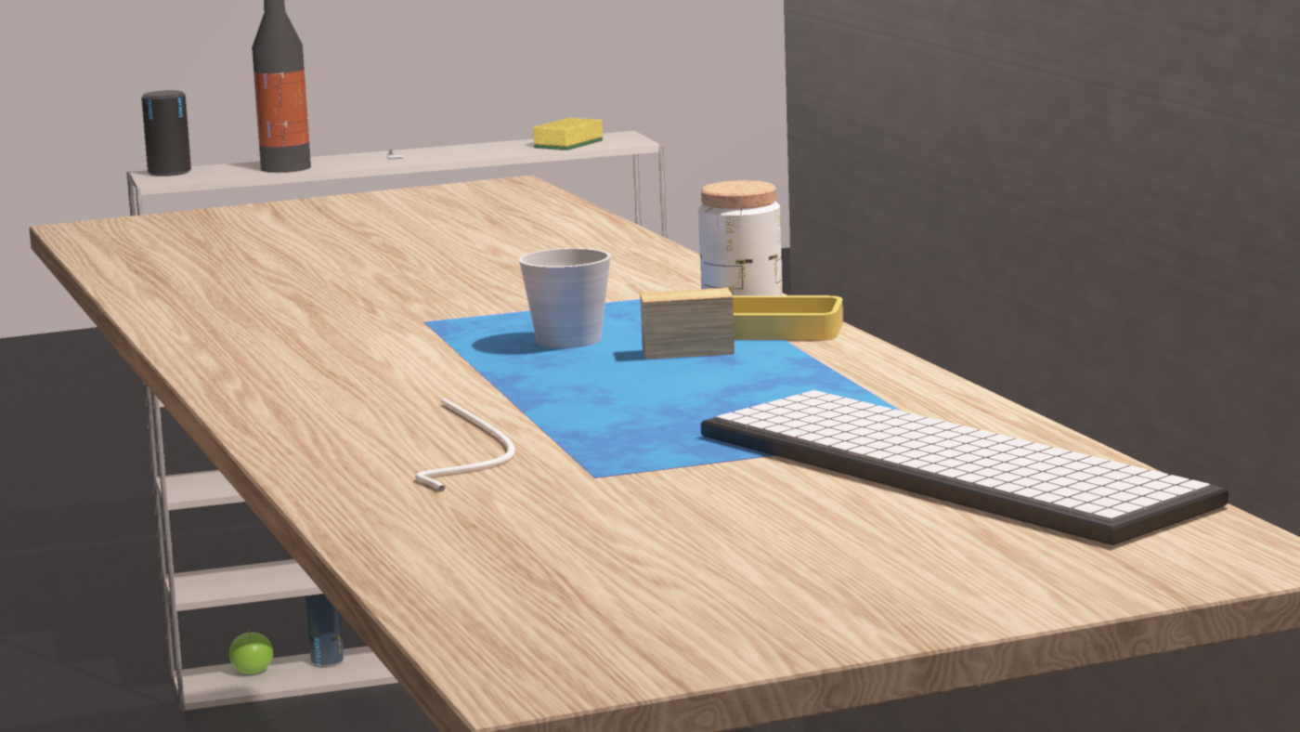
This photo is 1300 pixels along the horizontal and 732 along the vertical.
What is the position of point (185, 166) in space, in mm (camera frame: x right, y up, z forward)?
(-700, 300, 4095)

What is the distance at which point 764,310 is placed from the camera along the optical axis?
2.622m

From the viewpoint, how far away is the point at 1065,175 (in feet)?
9.547

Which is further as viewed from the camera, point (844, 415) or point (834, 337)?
point (834, 337)

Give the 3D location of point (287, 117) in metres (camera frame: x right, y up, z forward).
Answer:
(-0.542, 0.371, 4.061)

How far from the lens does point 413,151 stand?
13.851ft

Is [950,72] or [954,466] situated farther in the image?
[950,72]

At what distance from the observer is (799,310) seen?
261.6 centimetres

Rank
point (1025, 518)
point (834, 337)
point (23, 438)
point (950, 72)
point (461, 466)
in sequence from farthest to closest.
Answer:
point (23, 438) > point (950, 72) > point (834, 337) > point (461, 466) > point (1025, 518)

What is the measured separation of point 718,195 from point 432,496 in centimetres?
63.4

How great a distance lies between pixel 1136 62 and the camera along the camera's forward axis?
2745 millimetres

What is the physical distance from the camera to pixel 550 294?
8.301ft

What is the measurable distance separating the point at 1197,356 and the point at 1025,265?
1.170 feet

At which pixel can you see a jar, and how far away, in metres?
(740, 239), 2.622 metres

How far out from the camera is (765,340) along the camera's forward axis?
8.363 feet

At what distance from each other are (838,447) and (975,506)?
15.5 cm

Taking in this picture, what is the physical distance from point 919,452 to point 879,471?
0.136 ft

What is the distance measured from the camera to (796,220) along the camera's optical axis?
361.2 cm
